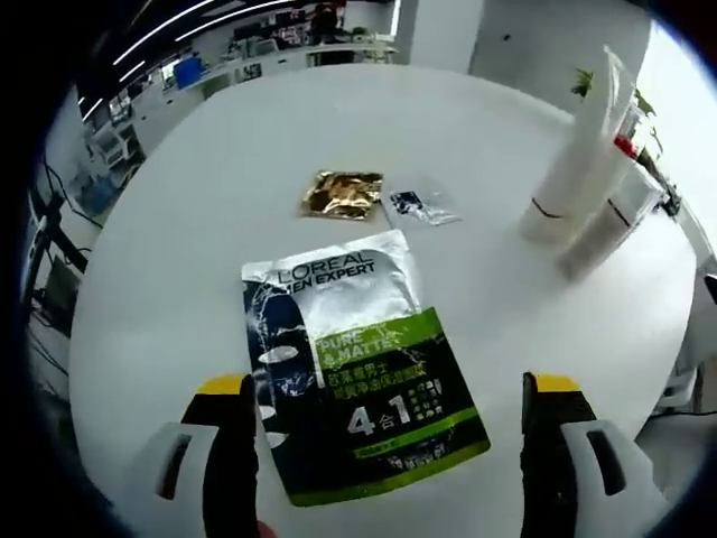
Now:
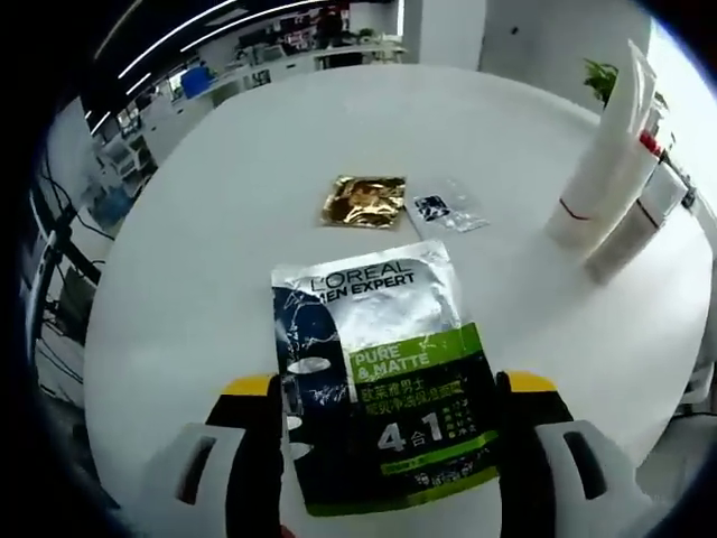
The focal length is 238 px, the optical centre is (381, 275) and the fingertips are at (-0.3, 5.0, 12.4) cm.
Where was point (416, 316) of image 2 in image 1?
[377, 303]
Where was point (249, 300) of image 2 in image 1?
[223, 292]
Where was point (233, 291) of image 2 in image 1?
[207, 284]
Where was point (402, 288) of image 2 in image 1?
[363, 277]
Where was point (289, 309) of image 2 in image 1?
[258, 301]
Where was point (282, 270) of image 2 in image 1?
[252, 264]
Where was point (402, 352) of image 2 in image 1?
[365, 337]
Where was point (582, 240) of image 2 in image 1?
[554, 237]
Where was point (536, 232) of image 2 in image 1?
[507, 229]
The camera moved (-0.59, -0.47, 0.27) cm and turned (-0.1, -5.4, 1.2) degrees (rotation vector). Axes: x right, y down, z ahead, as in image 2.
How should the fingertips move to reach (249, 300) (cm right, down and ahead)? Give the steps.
In image 1: (223, 292)
Lens distortion: too large to triangulate
Depth by eye ~ 14.5 cm
Right of the camera ~ -9.2 cm
Down from the camera ~ 1.7 cm
From the fingertips = (right, down, depth) - fingertips = (-9.2, 1.7, 14.5) - (-0.3, 5.0, 12.4) = (-8.9, -3.3, 2.1) cm
Between the fingers? no
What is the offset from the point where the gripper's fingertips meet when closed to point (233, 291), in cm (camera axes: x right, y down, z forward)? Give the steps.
In image 1: (207, 284)
Lens distortion: too large to triangulate
Depth by eye ~ 14.9 cm
Right of the camera ~ -10.9 cm
Down from the camera ~ 1.2 cm
From the fingertips = (right, down, depth) - fingertips = (-10.9, 1.2, 14.9) - (-0.3, 5.0, 12.4) = (-10.6, -3.8, 2.5) cm
Between the fingers? no
